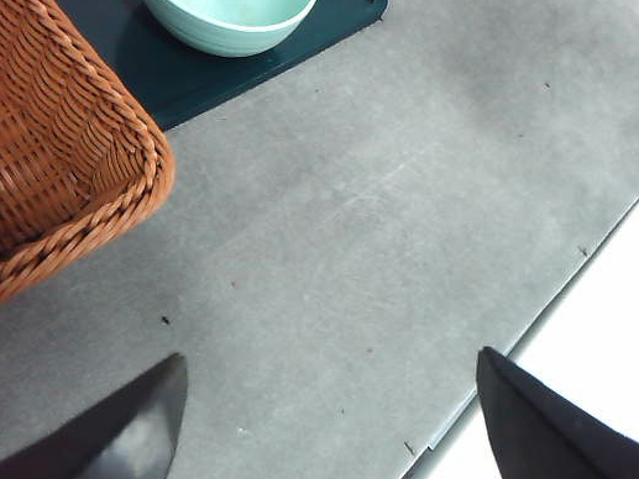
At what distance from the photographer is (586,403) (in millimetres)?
383

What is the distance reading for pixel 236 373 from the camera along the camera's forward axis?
0.31 meters

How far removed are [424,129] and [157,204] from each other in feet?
0.77

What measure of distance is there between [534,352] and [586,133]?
0.724 feet

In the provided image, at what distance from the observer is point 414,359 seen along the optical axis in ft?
1.15

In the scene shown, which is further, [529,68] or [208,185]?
[529,68]

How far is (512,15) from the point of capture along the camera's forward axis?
520 mm

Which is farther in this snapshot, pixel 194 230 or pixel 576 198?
pixel 576 198

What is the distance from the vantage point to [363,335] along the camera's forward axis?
346 mm

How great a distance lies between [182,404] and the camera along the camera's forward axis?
0.395 feet

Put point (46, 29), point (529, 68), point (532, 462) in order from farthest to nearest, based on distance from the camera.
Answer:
1. point (529, 68)
2. point (46, 29)
3. point (532, 462)

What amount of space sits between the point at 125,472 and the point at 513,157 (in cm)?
41.6

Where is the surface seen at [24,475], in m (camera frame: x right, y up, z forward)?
(-0.040, -0.032, 0.078)

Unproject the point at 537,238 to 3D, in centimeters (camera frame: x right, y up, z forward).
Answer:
(16.6, 0.0, 42.5)

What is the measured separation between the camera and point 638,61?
0.56m

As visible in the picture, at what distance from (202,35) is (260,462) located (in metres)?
0.25

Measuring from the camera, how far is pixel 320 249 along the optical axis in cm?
35.8

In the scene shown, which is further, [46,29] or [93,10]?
[93,10]

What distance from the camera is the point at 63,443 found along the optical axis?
0.09 metres

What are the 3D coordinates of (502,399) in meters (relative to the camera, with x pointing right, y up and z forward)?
(0.034, -0.030, 0.104)

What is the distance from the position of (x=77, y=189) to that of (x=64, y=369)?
9.6cm

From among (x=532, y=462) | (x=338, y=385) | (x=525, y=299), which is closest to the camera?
(x=532, y=462)

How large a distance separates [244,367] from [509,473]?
226mm
